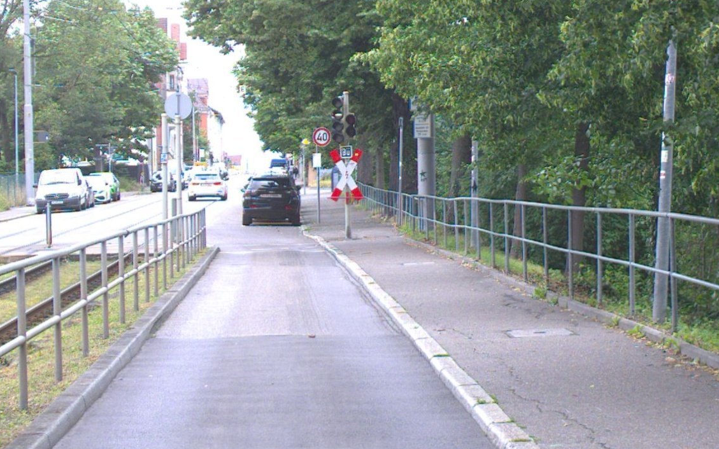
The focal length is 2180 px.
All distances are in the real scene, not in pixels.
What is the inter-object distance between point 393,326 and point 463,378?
6.86 m

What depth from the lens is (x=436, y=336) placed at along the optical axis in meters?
19.0

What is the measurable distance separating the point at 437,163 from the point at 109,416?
49.2 meters

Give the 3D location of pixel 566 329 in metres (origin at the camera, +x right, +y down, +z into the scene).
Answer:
(1.82, 0.91, 19.32)

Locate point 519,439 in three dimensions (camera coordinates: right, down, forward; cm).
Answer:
(85, 113, 1160)

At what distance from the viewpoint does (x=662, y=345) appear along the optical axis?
1703cm

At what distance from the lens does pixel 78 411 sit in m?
13.0

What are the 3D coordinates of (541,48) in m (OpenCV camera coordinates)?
(1.84, -1.77, 22.18)

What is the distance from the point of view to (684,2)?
475 inches

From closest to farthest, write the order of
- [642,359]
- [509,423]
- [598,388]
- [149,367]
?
[509,423]
[598,388]
[642,359]
[149,367]

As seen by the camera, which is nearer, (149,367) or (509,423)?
(509,423)

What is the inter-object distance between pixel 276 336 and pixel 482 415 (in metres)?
7.32

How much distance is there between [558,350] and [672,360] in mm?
1273

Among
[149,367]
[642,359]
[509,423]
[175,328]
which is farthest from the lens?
[175,328]

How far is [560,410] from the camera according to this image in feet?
42.4

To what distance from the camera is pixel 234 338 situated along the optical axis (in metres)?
20.4

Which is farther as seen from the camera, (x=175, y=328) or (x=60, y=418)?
(x=175, y=328)

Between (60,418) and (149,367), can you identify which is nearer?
(60,418)

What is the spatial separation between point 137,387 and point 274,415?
2.30 m

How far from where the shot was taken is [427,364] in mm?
16919

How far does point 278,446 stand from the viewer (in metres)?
11.9

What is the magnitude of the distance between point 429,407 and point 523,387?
76 cm

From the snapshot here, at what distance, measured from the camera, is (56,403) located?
1365 cm
